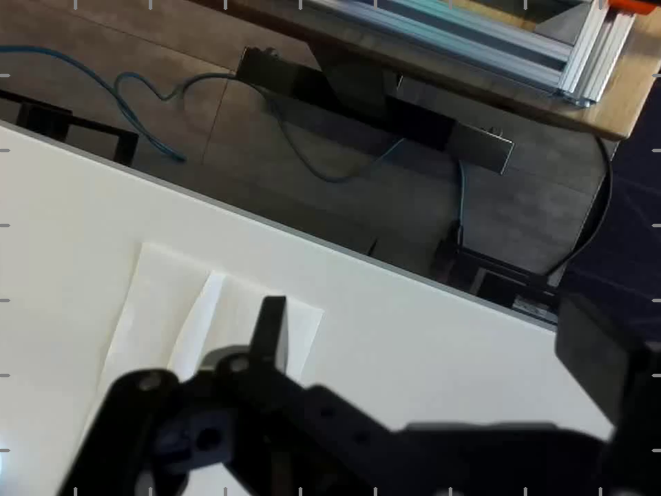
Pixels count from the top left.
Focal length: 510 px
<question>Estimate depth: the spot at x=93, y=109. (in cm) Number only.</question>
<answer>132.2</answer>
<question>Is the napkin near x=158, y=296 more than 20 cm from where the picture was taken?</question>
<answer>yes</answer>
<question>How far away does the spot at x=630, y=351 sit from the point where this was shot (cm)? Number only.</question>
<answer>12.5</answer>
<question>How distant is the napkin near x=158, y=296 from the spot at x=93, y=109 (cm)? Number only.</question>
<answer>111.3</answer>
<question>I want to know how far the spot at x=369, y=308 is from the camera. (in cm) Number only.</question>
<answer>38.1</answer>
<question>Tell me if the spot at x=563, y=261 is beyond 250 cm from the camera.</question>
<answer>no</answer>
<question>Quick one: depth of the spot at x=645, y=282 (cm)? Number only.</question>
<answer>115.5</answer>
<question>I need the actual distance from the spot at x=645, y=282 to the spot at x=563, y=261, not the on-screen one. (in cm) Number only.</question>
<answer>18.2</answer>
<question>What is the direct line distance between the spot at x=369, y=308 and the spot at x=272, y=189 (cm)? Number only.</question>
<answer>92.3</answer>
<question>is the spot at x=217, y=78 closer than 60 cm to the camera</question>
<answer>no</answer>
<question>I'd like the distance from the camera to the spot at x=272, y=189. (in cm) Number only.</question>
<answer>126.7</answer>
